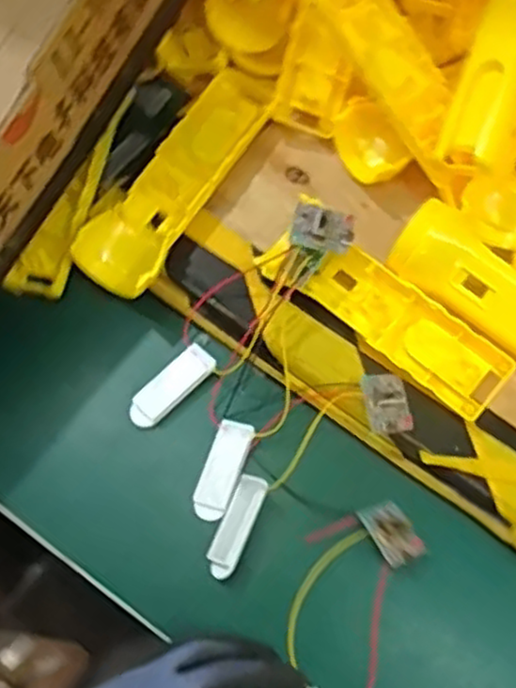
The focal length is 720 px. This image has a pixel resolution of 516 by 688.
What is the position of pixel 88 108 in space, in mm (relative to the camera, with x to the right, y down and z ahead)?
(-94, -132, 448)

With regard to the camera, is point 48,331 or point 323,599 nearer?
point 323,599

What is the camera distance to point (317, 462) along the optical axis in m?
0.426

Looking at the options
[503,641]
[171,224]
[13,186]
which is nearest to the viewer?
[503,641]

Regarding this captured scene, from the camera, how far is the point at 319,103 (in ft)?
1.592

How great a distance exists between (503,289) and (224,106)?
218 mm

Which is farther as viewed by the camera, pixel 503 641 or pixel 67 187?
pixel 67 187

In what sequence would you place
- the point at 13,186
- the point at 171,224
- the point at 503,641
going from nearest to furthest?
1. the point at 503,641
2. the point at 13,186
3. the point at 171,224

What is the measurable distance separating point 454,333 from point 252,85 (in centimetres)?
22.4

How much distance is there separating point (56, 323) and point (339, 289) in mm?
176

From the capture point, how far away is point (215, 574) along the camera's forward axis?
0.389 metres

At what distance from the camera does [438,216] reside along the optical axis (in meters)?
0.413

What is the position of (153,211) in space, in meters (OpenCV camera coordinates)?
(-0.063, -0.080, 0.470)

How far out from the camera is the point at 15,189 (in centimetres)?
41.6

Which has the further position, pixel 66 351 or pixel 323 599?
pixel 66 351

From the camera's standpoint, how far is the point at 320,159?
0.492m

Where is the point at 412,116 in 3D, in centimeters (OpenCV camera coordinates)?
(9.6, -13.8, 45.4)

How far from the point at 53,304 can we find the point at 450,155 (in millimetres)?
258

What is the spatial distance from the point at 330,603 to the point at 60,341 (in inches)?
9.02

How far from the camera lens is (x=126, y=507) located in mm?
413

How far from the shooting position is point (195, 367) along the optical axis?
0.443 m

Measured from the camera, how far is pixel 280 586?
1.286ft

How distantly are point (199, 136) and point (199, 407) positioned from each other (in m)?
0.174
